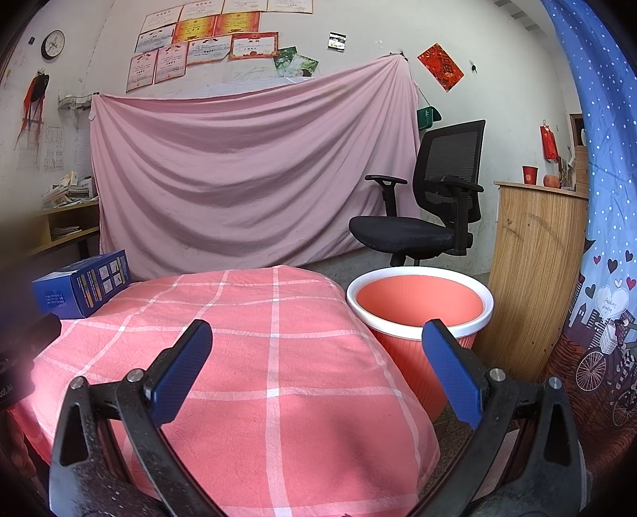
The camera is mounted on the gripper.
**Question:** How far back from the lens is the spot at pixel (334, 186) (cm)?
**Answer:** 118.8 cm

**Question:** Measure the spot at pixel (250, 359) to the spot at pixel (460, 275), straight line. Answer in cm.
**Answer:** 44.7 cm

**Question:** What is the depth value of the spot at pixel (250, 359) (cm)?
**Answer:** 20.3 cm

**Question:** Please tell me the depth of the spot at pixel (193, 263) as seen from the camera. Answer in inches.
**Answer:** 44.1 in

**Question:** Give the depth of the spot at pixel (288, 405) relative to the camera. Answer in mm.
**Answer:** 146 mm

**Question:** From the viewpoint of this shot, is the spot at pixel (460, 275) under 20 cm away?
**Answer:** No

